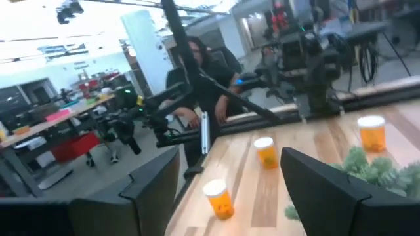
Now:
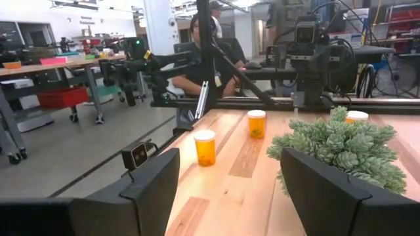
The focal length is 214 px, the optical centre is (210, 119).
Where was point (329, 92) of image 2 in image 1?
[333, 92]
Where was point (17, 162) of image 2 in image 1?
hidden
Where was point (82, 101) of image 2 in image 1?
[94, 145]
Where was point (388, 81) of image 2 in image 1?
[388, 46]
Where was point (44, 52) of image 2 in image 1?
[48, 108]
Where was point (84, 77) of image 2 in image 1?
[91, 120]
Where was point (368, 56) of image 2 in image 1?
[363, 37]
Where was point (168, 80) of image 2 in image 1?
[167, 117]
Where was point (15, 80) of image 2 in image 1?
[28, 141]
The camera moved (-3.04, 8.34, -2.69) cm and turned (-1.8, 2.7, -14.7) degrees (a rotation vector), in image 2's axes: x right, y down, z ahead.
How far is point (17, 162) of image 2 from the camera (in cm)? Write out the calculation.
Match in image 1: hidden, so can't triangulate
Depth ≈ 235.2 cm
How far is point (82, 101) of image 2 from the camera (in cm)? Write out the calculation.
Match in image 1: (94, 145)
Lens distortion: small
Corrected for the turn = (94, 145) rotated by (1.8, -2.7, 14.7) degrees = (79, 107)
Parallax in y = 107 − 101 = 6 px, too small to triangulate
Depth ≈ 325.0 cm
